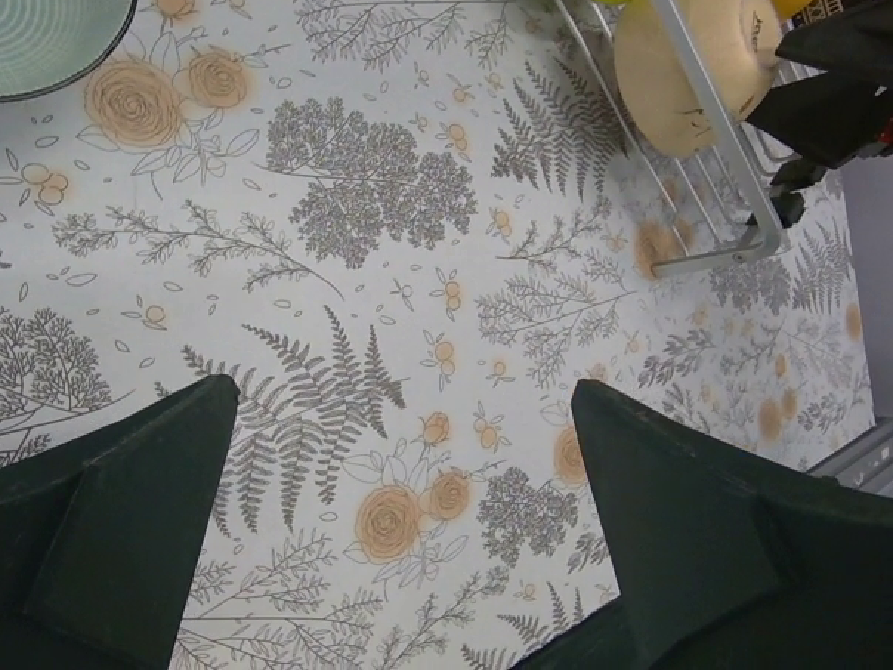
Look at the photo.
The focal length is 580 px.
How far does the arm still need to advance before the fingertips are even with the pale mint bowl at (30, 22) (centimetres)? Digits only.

14.6

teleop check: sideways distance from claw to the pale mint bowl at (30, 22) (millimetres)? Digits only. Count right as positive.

-145

